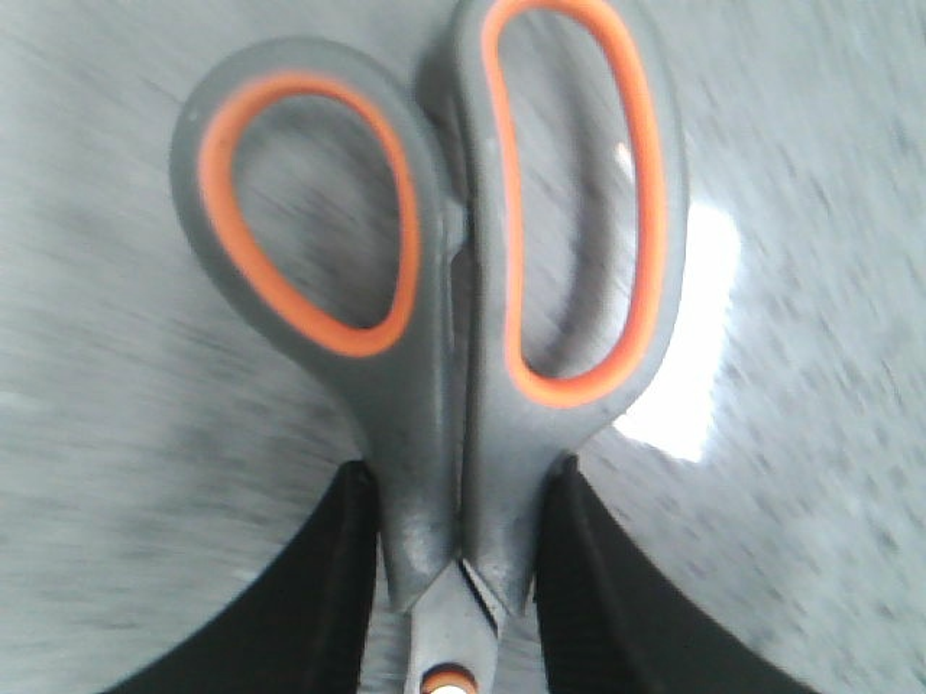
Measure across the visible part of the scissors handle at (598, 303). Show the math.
True size ≈ 3.5 cm
Edge pixels: (475, 306), (678, 302)
Apparent size = √((678 - 475)² + (306 - 302)²) = 203 px
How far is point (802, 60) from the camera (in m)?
0.143
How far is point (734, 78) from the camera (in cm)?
14.4
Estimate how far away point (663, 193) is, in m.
0.120
